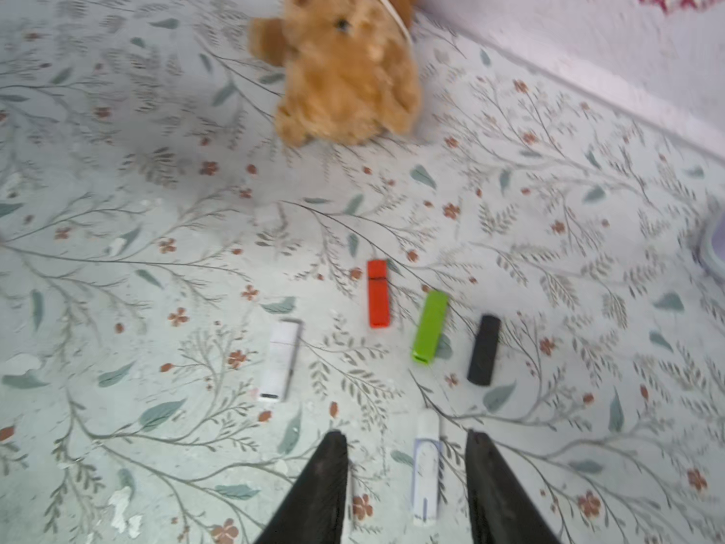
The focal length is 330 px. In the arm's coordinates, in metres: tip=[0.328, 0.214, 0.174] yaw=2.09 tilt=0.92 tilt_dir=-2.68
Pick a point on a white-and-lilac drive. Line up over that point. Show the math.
White-and-lilac drive: at (426, 474)
Where the gripper would land: (392, 443)
Gap right in the picture ≈ 0.023 m
Gap up in the picture ≈ -0.018 m
Picture right, in the arm's axes = (cos(yaw), sin(yaw)) = (cos(2.09), sin(2.09)) = (-0.496, 0.868)
Picture up, in the arm's axes = (-sin(yaw), cos(yaw)) = (-0.868, -0.496)
Move = gap right · picture right + gap up · picture up = 0.023 · (-0.496, 0.868) + (-0.018) · (-0.868, -0.496) = (0.004, 0.029) m
Goal = tip + move = (0.328, 0.214) + (0.004, 0.029) = (0.332, 0.243) m
Length of the move = √(0.004² + 0.029²) = 0.029 m
Lined up to begin with (within 0.02 m)? 0.029 ≥ 0.02, so no
